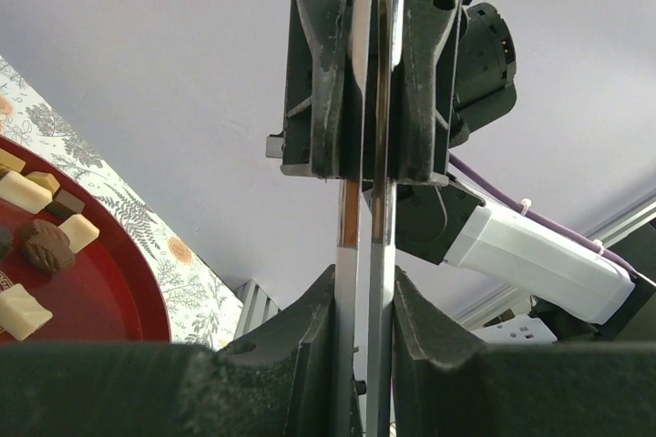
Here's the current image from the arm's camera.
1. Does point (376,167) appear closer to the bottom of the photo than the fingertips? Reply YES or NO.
NO
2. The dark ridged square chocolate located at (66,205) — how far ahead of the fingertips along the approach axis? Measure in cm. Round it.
16 cm
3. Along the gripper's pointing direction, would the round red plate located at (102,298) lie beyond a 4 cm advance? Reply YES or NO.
YES
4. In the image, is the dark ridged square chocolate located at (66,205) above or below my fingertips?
above
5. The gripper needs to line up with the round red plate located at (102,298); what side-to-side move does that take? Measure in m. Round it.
left by 0.25 m
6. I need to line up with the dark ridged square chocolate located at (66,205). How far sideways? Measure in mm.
left by 283 mm
